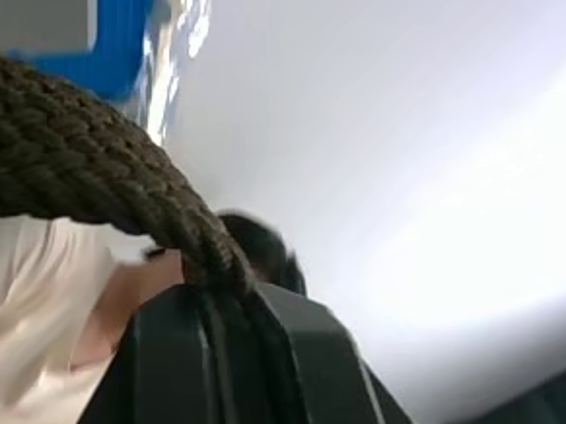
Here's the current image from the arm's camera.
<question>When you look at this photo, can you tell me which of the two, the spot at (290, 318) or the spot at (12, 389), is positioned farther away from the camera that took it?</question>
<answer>the spot at (12, 389)</answer>
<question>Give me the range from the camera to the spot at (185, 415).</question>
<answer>6 centimetres</answer>
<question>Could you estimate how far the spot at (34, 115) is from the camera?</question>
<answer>8 centimetres</answer>
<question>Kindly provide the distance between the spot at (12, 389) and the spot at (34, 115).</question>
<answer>98 centimetres</answer>
